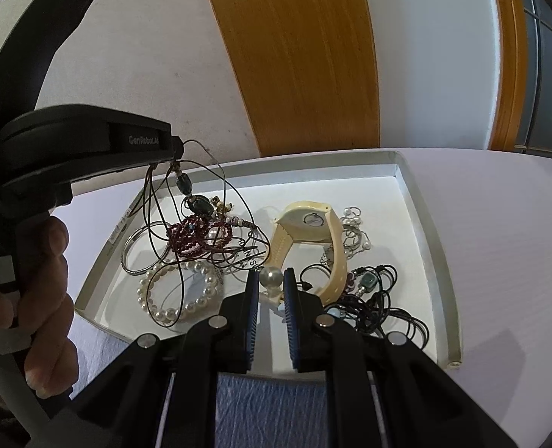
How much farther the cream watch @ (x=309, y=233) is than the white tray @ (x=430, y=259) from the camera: 0.042 m.
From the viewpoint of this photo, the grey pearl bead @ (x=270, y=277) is 0.130 m away.
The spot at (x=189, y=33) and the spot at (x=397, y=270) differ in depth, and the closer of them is the spot at (x=397, y=270).
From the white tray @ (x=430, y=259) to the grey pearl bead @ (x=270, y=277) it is 0.120 m.
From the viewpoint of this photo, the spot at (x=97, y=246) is 0.277 m away.
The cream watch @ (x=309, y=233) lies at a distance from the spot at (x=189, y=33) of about 0.290 m.
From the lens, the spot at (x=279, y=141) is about 0.310 m away.
